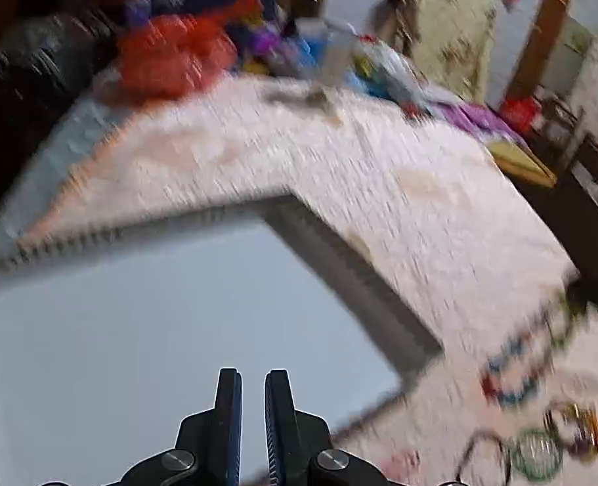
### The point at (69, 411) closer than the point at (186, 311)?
Yes

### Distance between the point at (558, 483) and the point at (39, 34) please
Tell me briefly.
Around 1052 mm.

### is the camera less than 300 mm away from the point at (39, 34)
No

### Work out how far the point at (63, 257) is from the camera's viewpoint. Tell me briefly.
294 mm.

